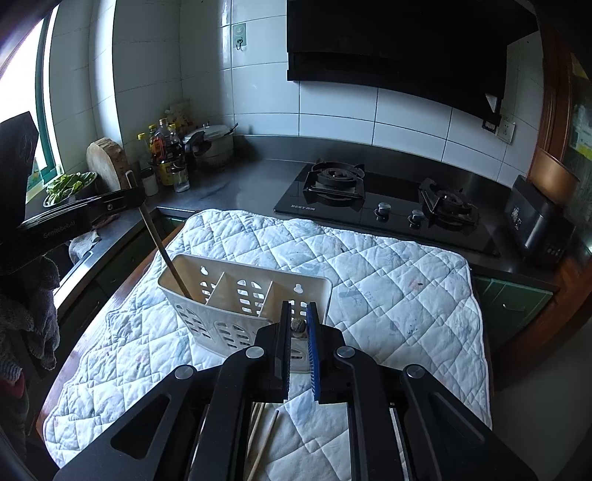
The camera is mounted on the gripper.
Q1. Along the viewing direction, how far away is point <167, 118>? In mm, please. Return JSON.
A1. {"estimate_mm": 836}

Q2. Where along the depth axis is the black two-burner gas stove at <370, 200>, counting from the camera? In mm, please. Return JSON.
A2. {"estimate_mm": 710}

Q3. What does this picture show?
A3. It shows black grippers working around a white utensil holder and chopsticks on a cloth-covered table in a kitchen.

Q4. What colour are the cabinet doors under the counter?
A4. Dark green

Q5. Find which of the white slotted utensil holder at <207, 318> and the spot at <211, 144> lies farther from the camera. Return JSON.
A5. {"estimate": "spot at <211, 144>"}

Q6. Looking at this photo, what's the depth of the quilted white cloth at <389, 296>? In mm, please. Return JSON.
A6. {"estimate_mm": 390}

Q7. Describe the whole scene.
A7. A kitchen has a dark counter running along white tiled walls, with a two-burner gas stove, bottles, a lidded pot and leafy greens on it. In front is a table covered with a quilted white cloth, holding a white slotted utensil holder and some chopsticks. Black gripper jaws reach in from the bottom, and another black gripper arm comes in from the left.

